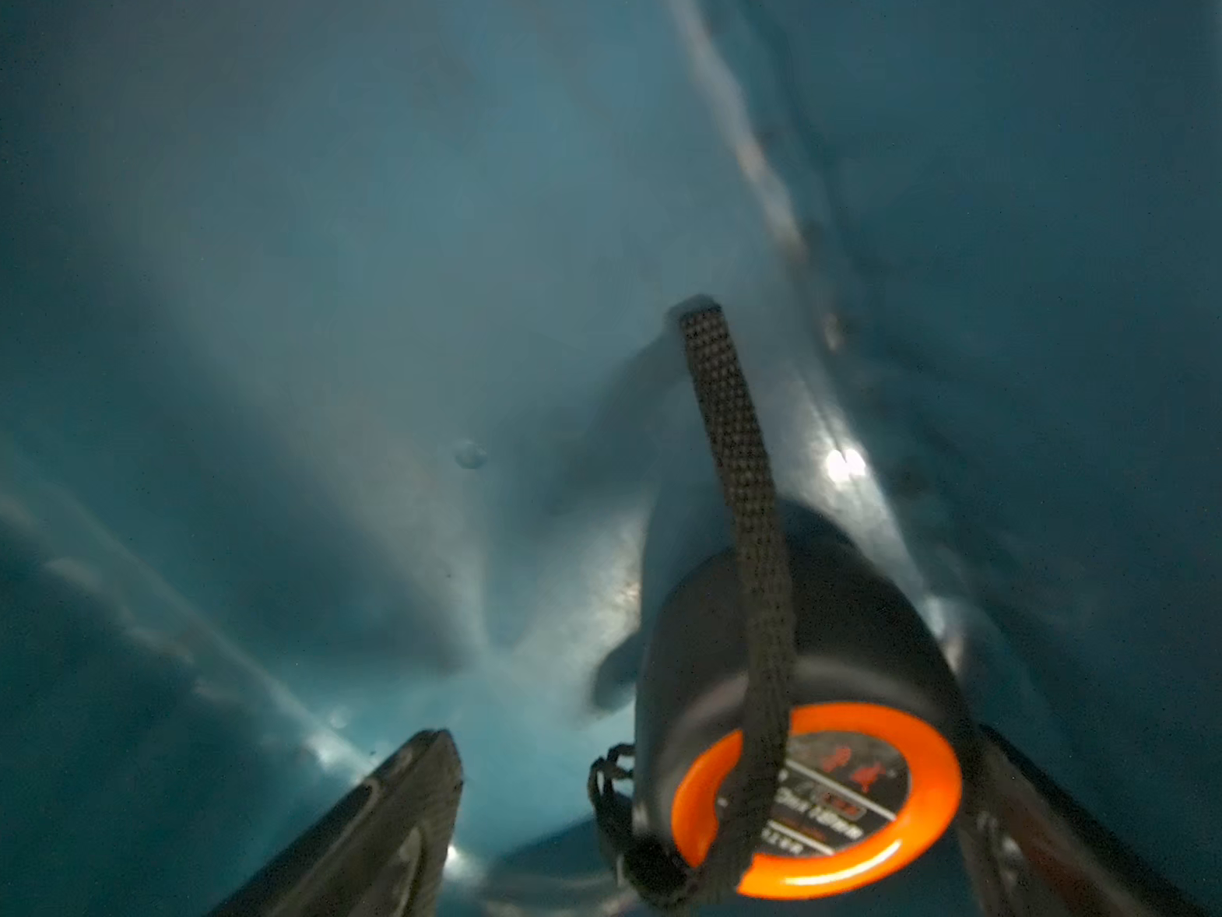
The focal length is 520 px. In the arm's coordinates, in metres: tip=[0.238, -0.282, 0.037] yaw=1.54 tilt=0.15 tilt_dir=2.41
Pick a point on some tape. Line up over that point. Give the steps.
Tape: at (804, 669)
Spot straight below the gripper: (680, 746)
Error right in the picture ~ 0.016 m
Error up in the picture ~ 0.027 m
Picture right, in the arm's axes = (cos(yaw), sin(yaw)) = (cos(1.54), sin(1.54)) = (0.031, 1.000)
Picture up, in the arm's axes = (-sin(yaw), cos(yaw)) = (-1.000, 0.031)
Move = error right * picture right + error up * picture up = 0.016 * (0.031, 1.000) + 0.027 * (-1.000, 0.031) = (-0.027, 0.017) m
Goal = tip + move = (0.238, -0.282) + (-0.027, 0.017) = (0.211, -0.265) m
Length of the move = sqrt((-0.027)**2 + 0.017**2) = 0.032 m
Lined up before moving (within 0.02 m)? 0.032 >= 0.02, so no
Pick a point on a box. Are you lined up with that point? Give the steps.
Box: at (239, 305)
Spot straight below the gripper: (680, 746)
Error right in the picture ~ -0.066 m
Error up in the picture ~ 0.073 m
Picture right, in the arm's axes = (cos(yaw), sin(yaw)) = (cos(1.54), sin(1.54)) = (0.031, 1.000)
Picture up, in the arm's axes = (-sin(yaw), cos(yaw)) = (-1.000, 0.031)
Move = error right * picture right + error up * picture up = -0.066 * (0.031, 1.000) + 0.073 * (-1.000, 0.031) = (-0.075, -0.064) m
Goal = tip + move = (0.238, -0.282) + (-0.075, -0.064) = (0.163, -0.346) m
Length of the move = sqrt((-0.075)**2 + (-0.064)**2) = 0.099 m
Lined up (within 0.02 m)? 0.099 >= 0.02, so no
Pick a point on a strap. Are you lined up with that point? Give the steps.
Strap: at (739, 483)
Spot straight below the gripper: (680, 746)
Error right in the picture ~ 0.010 m
Error up in the picture ~ 0.048 m
Picture right, in the arm's axes = (cos(yaw), sin(yaw)) = (cos(1.54), sin(1.54)) = (0.031, 1.000)
Picture up, in the arm's axes = (-sin(yaw), cos(yaw)) = (-1.000, 0.031)
Move = error right * picture right + error up * picture up = 0.010 * (0.031, 1.000) + 0.048 * (-1.000, 0.031) = (-0.048, 0.011) m
Goal = tip + move = (0.238, -0.282) + (-0.048, 0.011) = (0.190, -0.271) m
Length of the move = sqrt((-0.048)**2 + 0.011**2) = 0.049 m
Lined up (within 0.02 m)? 0.049 >= 0.02, so no
